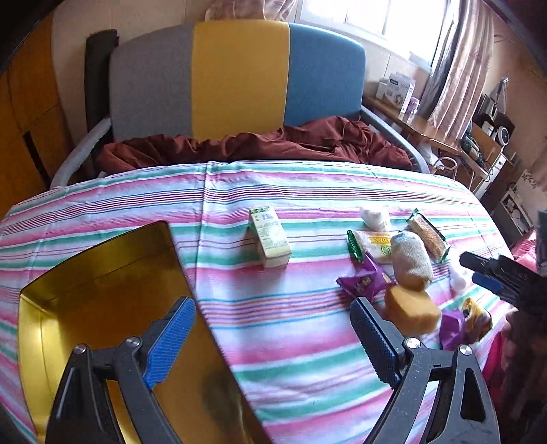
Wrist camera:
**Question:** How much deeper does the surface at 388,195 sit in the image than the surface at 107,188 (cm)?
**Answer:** Approximately 7.5 cm.

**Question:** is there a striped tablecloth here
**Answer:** Yes.

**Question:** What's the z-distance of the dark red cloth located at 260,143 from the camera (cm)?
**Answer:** Approximately 37.2 cm.

